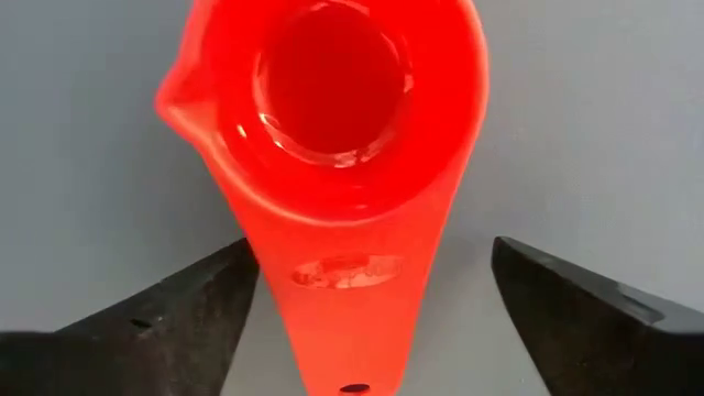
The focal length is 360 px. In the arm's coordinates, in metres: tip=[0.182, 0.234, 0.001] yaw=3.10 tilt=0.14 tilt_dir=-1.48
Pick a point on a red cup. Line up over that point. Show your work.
Red cup: at (329, 121)
Spot straight below the gripper: (386, 260)
Offset right in the image ~ -0.016 m
Offset up in the image ~ 0.041 m
Image right, in the arm's axes = (cos(yaw), sin(yaw)) = (cos(3.10), sin(3.10)) = (-0.999, 0.042)
Image up, in the arm's axes = (-sin(yaw), cos(yaw)) = (-0.042, -0.999)
Move = offset right * image right + offset up * image up = -0.016 * (-0.999, 0.042) + 0.041 * (-0.042, -0.999) = (0.014, -0.042) m
New position = tip + move = (0.182, 0.234) + (0.014, -0.042) = (0.196, 0.192) m
Distance to move = sqrt(0.014**2 + (-0.042)**2) = 0.044 m
Lined up before moving (within 0.02 m)? 0.044 >= 0.02, so no
